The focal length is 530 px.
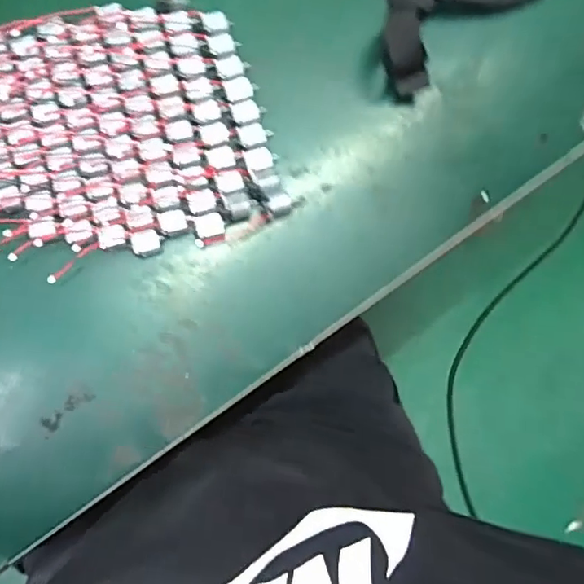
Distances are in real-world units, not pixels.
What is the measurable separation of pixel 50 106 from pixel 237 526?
0.332 m

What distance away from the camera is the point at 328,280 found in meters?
0.411

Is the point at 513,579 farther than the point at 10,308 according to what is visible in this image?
No

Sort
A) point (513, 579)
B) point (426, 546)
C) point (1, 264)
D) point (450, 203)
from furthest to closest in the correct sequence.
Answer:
point (450, 203) → point (1, 264) → point (426, 546) → point (513, 579)

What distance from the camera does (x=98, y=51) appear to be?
0.388 m

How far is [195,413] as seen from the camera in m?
0.399

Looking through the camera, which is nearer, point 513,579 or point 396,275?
point 513,579

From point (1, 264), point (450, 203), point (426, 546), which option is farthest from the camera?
point (450, 203)

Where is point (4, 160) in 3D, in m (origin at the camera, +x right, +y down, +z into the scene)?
(-0.220, -0.101, 0.375)

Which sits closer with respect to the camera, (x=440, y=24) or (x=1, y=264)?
(x=1, y=264)

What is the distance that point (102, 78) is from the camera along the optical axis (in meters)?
0.387

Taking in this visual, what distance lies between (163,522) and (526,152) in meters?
0.386

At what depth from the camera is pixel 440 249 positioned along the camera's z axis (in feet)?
1.365

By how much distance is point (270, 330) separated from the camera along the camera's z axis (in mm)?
407

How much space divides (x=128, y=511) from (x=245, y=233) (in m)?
0.223

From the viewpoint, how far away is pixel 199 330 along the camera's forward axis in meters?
0.399

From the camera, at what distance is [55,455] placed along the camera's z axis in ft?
1.267

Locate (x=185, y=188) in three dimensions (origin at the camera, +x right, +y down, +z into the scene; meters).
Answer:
(-0.082, -0.079, 0.391)

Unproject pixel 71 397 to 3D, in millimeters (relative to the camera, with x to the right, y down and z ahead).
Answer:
(-166, 79, 389)

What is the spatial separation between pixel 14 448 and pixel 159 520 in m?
0.125

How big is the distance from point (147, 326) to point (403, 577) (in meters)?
0.232

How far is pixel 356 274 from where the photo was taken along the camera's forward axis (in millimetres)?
413

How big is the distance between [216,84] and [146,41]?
6.6 centimetres
